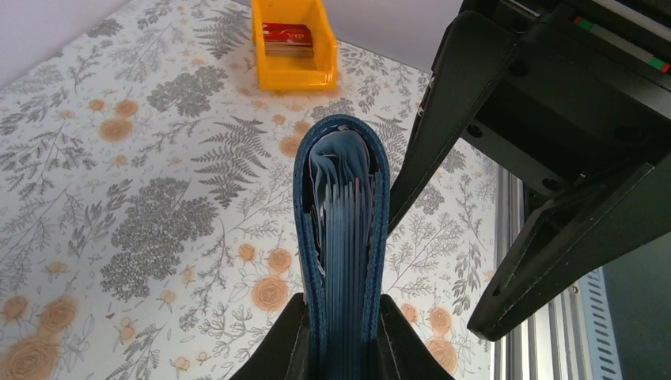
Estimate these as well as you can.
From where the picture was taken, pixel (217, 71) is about 555 mm away.
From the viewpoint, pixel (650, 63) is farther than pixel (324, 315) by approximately 28 mm.
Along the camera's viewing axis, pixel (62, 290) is 341 mm out.
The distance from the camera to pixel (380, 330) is 68 mm.
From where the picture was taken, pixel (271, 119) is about 521 mm away.
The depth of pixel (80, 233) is 374 mm.
